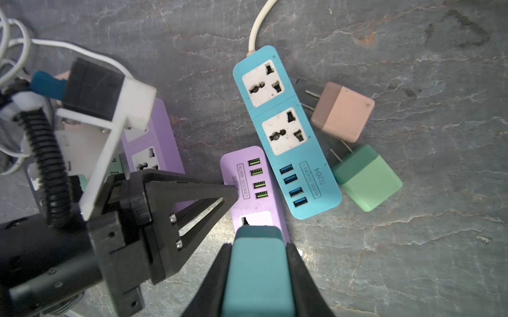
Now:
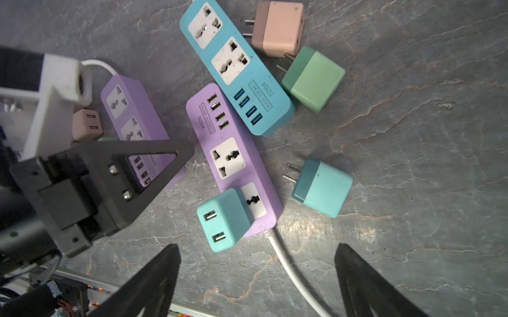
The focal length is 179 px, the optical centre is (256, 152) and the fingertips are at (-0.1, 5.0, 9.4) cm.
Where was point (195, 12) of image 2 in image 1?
[254, 65]
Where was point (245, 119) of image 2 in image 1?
[288, 197]
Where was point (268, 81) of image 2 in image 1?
[322, 168]
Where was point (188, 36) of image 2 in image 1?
[240, 85]
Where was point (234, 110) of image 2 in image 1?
[276, 183]
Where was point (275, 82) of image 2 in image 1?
[329, 171]
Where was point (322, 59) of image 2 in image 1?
[384, 166]
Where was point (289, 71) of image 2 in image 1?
[346, 165]
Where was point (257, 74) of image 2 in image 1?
[311, 157]
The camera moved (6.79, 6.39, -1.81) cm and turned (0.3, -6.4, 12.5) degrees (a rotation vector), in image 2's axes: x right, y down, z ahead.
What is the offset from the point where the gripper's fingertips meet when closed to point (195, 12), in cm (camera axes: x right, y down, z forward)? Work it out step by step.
Same point in image 1: (254, 65)
Lens distortion: small
Without the rotation = (254, 65) rotated by (-0.3, 6.4, -12.5) degrees = (255, 67)
Parallax in x = 255 - 195 = 60 px
Pixels from centre = 255 - 256 = -1 px
Depth = (focal length × move right - pixels from centre × move ahead) / parallax = (179 × 6.79 - (-1) × (-1.81)) / 60 = (1215.41 - 1.81) / 60 = 1213.6 / 60 = 20.2 cm
Right of the camera ≈ -7.0 cm
Down from the camera ≈ -14.9 cm
Offset = (right, down, depth) - fingertips = (-7.0, -14.9, 20.2) - (-0.1, 5.0, 9.4) = (-6.9, -19.9, 10.8) cm
Between the fingers? no
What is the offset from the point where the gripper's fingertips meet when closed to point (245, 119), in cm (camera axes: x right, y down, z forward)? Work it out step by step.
Same point in image 1: (288, 197)
Lens distortion: small
Without the rotation = (288, 197) rotated by (-0.3, 6.4, -12.5) degrees = (319, 189)
Parallax in x = 319 - 245 = 74 px
Pixels from centre = 319 - 256 = 63 px
Depth = (focal length × move right - pixels from centre × move ahead) / parallax = (179 × 6.79 - 63 × (-1.81)) / 74 = (1215.41 - (-114.03)) / 74 = 1329.44 / 74 = 18.0 cm
Right of the camera = (x - centre x) × depth / focal length = (245 - 256) × 18.0 / 179 = -1.1 cm
Down from the camera = (y - centre y) × depth / focal length = (119 - 152) × 18.0 / 179 = -3.3 cm
Offset = (right, down, depth) - fingertips = (-1.1, -3.3, 18.0) - (-0.1, 5.0, 9.4) = (-1.0, -8.3, 8.6) cm
Between the fingers? no
